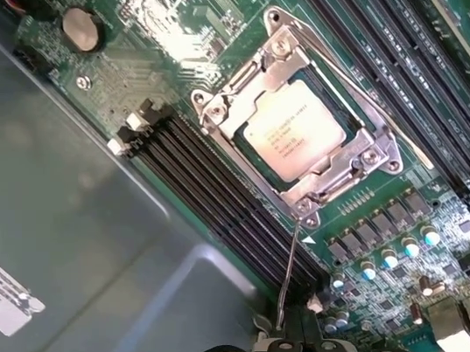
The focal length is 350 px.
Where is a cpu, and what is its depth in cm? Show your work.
Pixel: (294, 138)
Opposite edges: (263, 95), (318, 161)
Size in pixels = √((318 − 263)² + (161 − 95)²) = 86 px
True size ≈ 4.4 cm
Distance = focal length × true size / size in pixels = 350 × 4.4 / 86 = 17.9 cm
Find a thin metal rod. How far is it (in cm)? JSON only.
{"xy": [293, 250], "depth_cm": 21.2}
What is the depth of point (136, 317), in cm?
16.1
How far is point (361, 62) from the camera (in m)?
0.161
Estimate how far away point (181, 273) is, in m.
0.199
